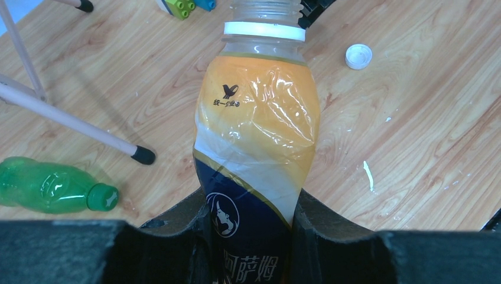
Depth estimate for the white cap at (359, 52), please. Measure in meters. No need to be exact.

0.32

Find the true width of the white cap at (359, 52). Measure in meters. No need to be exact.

0.03

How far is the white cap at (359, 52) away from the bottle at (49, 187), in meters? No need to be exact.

0.40

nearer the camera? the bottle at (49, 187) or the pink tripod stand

pink tripod stand

